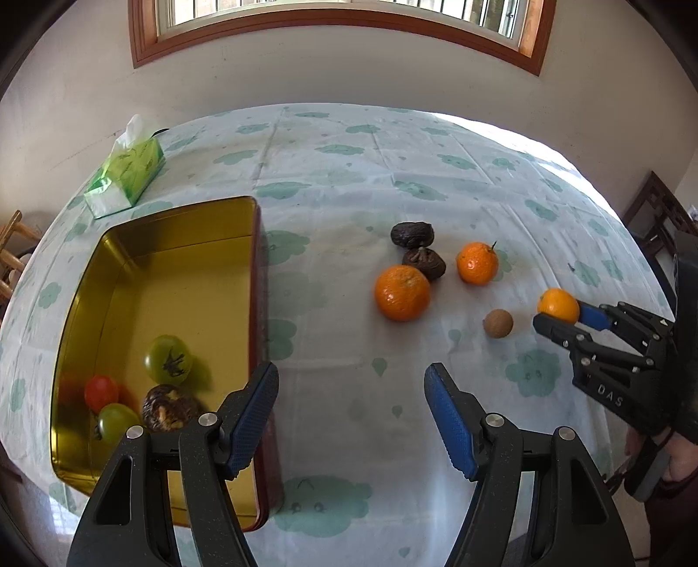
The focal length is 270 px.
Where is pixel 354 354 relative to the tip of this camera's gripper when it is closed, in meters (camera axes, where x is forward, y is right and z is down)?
(0.056, 0.003, 0.007)

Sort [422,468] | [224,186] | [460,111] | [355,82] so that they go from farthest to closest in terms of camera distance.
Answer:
[460,111], [355,82], [224,186], [422,468]

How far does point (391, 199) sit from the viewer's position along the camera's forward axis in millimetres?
288

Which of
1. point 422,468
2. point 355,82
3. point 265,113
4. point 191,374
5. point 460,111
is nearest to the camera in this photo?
point 422,468

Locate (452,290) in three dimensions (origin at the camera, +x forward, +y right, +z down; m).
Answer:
(0.223, 0.089, -0.004)

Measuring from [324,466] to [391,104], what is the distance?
1016mm

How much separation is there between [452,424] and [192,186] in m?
0.370

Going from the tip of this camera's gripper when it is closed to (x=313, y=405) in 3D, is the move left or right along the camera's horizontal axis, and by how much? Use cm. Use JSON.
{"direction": "left", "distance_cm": 2.4}

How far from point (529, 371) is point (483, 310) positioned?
0.228 feet

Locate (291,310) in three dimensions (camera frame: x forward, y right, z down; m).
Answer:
(0.203, -0.046, 0.012)

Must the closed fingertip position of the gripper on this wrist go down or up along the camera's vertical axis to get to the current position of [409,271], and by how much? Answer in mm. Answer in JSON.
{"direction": "up", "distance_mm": 52}

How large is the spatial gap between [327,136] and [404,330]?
1.138 feet

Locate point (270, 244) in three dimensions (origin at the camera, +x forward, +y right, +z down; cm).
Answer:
(24.0, -7.4, -4.7)

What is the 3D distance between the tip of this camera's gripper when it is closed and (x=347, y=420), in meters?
0.055

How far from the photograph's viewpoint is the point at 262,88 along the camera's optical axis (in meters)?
0.674

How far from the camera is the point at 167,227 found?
0.669 ft

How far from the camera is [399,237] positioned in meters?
0.227

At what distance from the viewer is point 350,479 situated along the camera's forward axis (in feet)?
0.453

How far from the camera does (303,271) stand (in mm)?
225

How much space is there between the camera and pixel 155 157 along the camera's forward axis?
301 millimetres

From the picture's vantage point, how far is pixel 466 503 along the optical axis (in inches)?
4.98

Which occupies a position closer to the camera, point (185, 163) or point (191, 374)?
point (191, 374)

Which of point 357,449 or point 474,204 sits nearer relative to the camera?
point 357,449

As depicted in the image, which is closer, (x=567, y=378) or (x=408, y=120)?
(x=567, y=378)

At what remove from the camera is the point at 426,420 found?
162 millimetres

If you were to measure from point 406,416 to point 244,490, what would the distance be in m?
0.118
